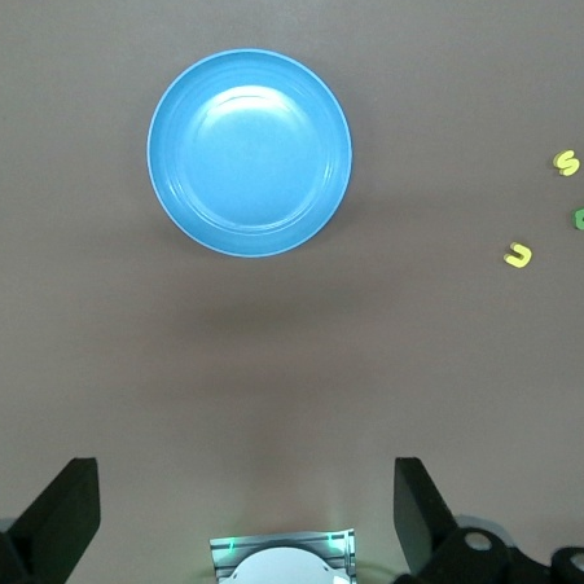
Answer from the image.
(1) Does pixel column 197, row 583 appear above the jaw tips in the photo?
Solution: no
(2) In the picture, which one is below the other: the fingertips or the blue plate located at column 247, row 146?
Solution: the fingertips
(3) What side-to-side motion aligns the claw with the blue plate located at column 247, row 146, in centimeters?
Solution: left 2.2
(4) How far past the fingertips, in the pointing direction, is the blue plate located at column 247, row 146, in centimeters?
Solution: 35.1
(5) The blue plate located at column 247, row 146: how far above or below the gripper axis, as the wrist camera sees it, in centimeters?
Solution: up 16.4
